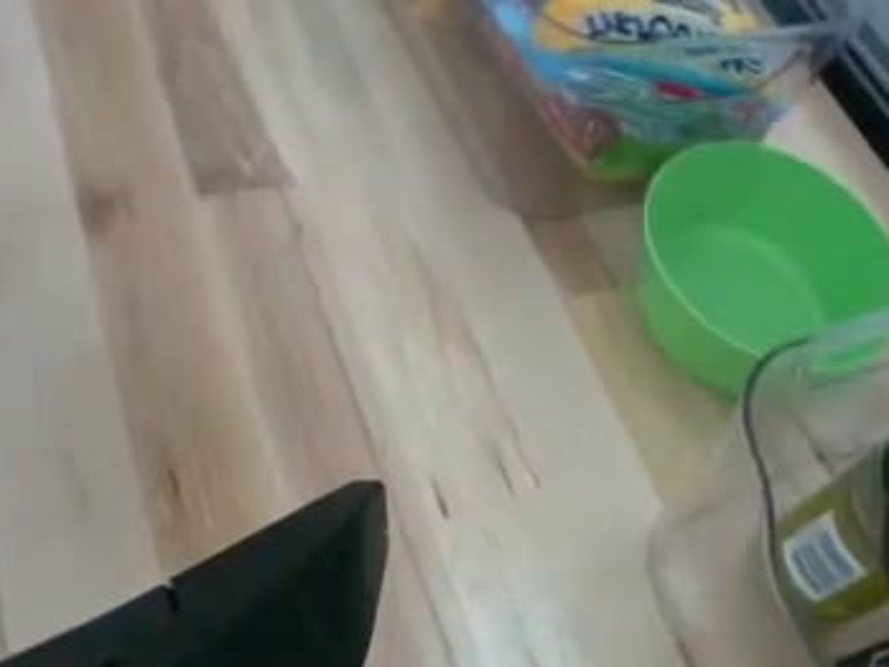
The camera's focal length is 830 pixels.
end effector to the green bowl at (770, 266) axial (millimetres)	301
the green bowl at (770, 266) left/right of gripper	right
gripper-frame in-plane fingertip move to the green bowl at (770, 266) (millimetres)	90 right, then 35 down
